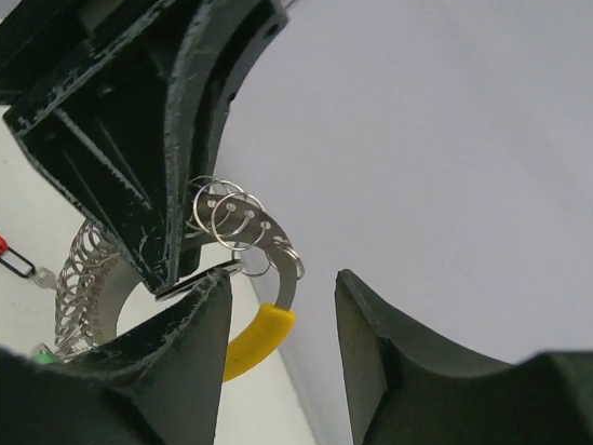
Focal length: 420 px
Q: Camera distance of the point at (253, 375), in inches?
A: 26.6 inches.
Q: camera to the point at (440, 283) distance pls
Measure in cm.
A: 68.5 centimetres.
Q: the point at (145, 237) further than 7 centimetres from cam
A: Yes.
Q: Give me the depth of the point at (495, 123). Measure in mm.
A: 672 millimetres.
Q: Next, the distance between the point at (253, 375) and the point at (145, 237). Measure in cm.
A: 56.8 centimetres.
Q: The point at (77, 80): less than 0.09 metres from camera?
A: No.
